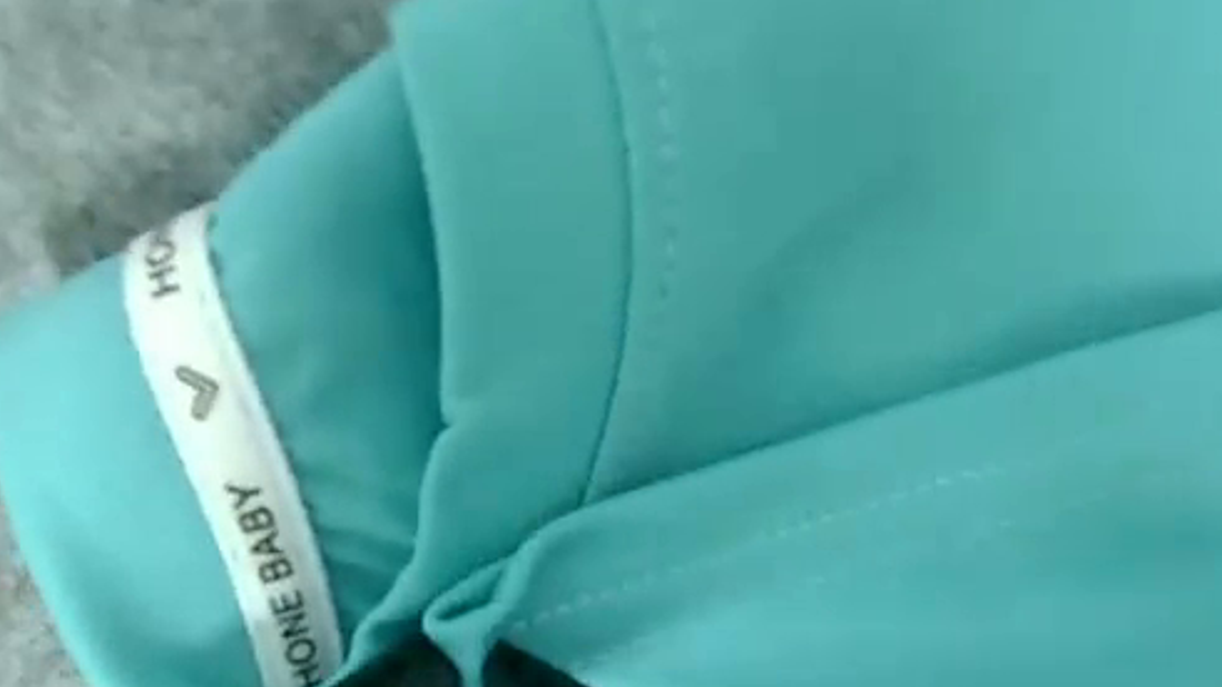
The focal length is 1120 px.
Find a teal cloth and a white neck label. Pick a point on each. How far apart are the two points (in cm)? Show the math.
Teal cloth: at (782, 319), depth ≈ 12.5 cm
White neck label: at (197, 372), depth ≈ 12.0 cm
Offset across the image ≈ 6.4 cm
Depth offset = 12.5 − 12.0 = 0.5 cm
Distance = √(offset across the image² + depth offset²) = √(6.4² + 0.5²) = 6.4 cm
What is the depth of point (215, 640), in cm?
12.9
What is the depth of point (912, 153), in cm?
12.2
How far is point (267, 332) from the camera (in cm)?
11.9
